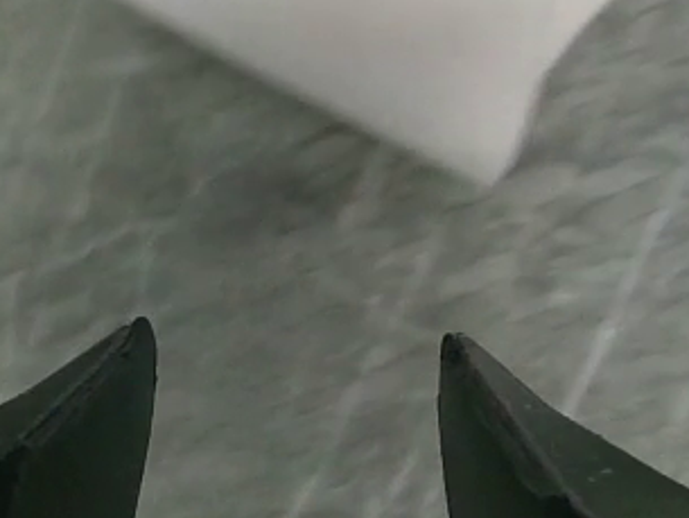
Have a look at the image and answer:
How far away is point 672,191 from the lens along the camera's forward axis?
0.29 metres

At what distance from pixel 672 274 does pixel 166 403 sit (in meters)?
0.17

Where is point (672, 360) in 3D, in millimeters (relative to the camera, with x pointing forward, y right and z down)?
(315, 116, 36)

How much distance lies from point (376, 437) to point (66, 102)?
0.447 ft

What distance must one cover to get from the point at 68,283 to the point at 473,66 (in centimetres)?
12.4

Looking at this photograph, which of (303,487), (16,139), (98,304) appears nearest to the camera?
(16,139)

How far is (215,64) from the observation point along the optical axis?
219 millimetres

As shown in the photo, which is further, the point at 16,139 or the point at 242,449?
the point at 242,449

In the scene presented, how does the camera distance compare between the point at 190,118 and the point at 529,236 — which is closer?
the point at 190,118

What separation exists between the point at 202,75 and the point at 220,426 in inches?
3.86

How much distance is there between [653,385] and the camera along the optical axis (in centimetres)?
31.5

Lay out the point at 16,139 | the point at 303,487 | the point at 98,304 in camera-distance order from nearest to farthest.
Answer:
the point at 16,139, the point at 98,304, the point at 303,487

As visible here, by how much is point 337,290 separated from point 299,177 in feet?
0.12

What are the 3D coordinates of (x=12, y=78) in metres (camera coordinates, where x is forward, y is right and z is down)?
(0.201, -0.076, -0.042)

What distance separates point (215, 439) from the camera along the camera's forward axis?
252 mm

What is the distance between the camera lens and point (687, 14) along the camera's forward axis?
271 mm

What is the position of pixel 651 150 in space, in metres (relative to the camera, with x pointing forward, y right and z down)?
(0.282, 0.098, -0.035)

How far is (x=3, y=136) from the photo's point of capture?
20.4 centimetres

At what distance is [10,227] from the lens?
0.692ft

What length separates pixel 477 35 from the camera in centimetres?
24.4

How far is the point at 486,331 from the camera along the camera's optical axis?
0.28 m

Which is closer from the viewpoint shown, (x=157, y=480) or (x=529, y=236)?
(x=157, y=480)

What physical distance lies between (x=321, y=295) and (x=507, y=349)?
0.07 m
